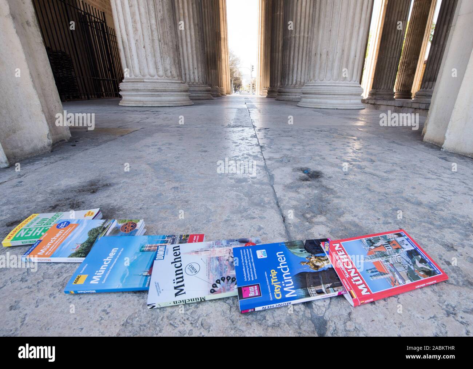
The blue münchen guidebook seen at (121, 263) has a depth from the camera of 37.3 centimeters.
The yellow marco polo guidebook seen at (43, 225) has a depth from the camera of 44.8 centimeters.
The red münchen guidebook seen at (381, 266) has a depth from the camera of 36.9 centimeters.
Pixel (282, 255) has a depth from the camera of 37.4 centimeters.
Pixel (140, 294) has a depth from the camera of 34.5 centimeters.
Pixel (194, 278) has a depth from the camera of 34.8 centimeters.
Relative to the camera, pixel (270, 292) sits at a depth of 32.7 centimeters.
